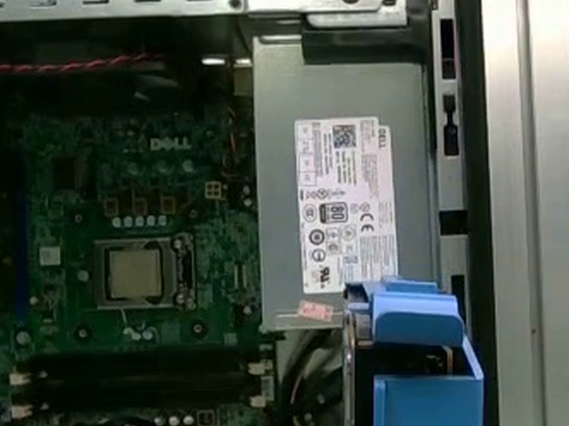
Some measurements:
[request] quick q: the spot at [117, 223] under 300 mm from the cam?
A. Yes B. No
[reply] B
[request] Less than 920 mm from the camera: is that where the spot at [503, 153] is?
A. Yes B. No
[reply] A
[request] How long would a straight line from the spot at [101, 236] to the spot at [535, 21] be?
A. 641 mm B. 325 mm
[reply] B
[request] Roughly how far is the spot at [533, 89] from the spot at [149, 130] in the actual scene?
A. 455 mm B. 84 mm C. 147 mm D. 259 mm
[reply] D
[request] Which is the far one, the spot at [101, 236] or the spot at [374, 182]?
A. the spot at [101, 236] B. the spot at [374, 182]
[reply] A
